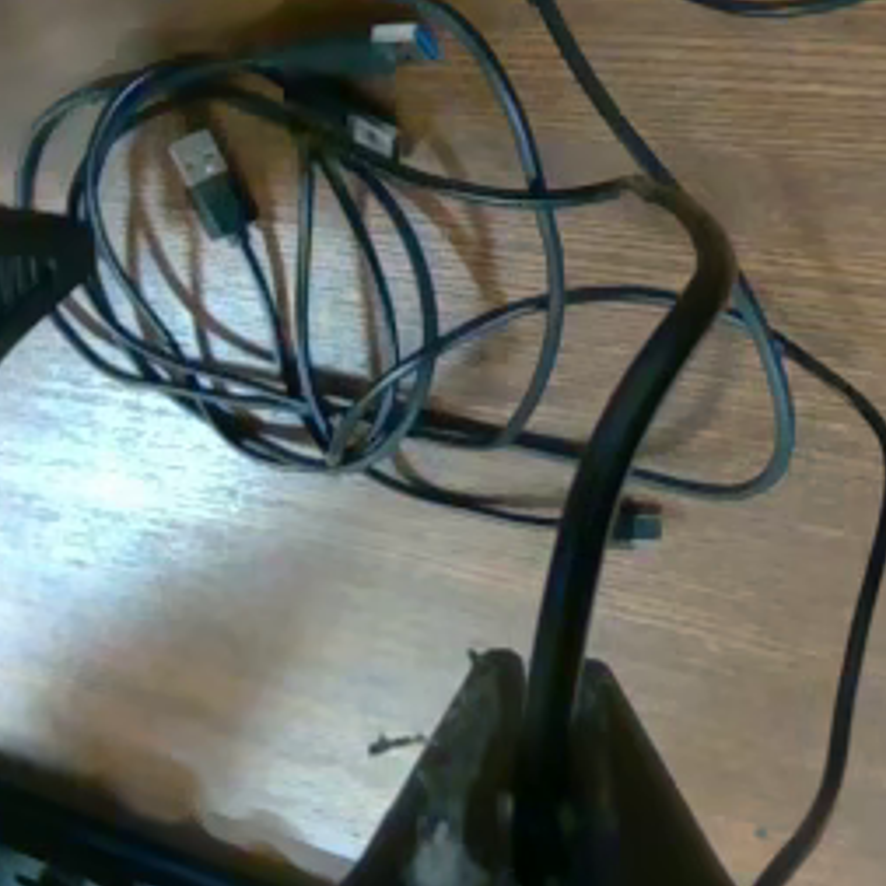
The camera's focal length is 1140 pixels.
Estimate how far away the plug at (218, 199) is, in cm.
32.6
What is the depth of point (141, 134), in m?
0.334
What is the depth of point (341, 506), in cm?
34.6
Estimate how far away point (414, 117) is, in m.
0.294
